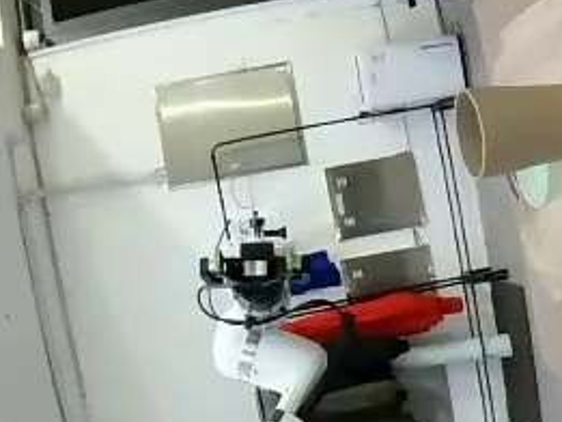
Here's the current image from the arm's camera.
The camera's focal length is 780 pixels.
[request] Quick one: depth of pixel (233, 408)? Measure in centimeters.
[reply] Roughly 451.6 cm.
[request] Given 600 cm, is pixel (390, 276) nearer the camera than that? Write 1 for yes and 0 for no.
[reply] 1
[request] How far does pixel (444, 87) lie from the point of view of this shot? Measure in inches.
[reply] Roughly 177.0 in.
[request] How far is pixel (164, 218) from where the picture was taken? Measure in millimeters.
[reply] Roughly 4593 mm.
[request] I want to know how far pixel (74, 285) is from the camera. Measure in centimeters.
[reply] Roughly 457.6 cm.
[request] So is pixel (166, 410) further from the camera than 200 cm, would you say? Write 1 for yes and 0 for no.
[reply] 1
